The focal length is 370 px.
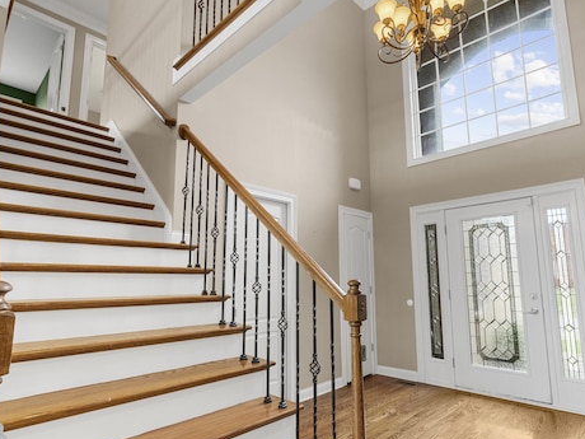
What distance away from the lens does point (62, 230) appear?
2593 mm

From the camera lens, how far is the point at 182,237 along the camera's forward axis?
119 inches

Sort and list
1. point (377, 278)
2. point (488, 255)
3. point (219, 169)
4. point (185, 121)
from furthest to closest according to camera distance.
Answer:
point (377, 278) > point (488, 255) > point (185, 121) > point (219, 169)

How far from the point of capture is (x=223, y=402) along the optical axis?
196cm

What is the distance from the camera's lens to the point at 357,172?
4.87 meters

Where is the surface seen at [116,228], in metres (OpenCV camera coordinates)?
(-1.30, 0.07, 2.84)

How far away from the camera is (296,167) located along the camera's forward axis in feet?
13.5

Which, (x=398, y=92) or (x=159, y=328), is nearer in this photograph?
(x=159, y=328)

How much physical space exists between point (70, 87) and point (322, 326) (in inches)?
205

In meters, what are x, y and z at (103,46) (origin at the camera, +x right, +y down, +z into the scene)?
(-3.09, -2.84, 6.46)

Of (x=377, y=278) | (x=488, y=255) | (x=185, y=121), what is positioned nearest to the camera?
(x=185, y=121)

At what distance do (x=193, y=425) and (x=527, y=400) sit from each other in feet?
10.8

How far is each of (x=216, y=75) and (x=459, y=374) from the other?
12.5 feet

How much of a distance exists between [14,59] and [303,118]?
592 cm

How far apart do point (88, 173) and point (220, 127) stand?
3.99 feet

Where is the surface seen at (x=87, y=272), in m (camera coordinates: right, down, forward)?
(-1.21, 0.32, 2.25)

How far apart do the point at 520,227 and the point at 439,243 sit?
883 mm

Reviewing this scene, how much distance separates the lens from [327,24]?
4868mm

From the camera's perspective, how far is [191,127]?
3298mm

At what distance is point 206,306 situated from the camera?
2.47m

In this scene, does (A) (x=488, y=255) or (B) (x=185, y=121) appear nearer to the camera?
(B) (x=185, y=121)

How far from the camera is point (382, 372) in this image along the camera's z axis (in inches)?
179

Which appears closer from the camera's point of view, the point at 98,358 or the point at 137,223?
the point at 98,358
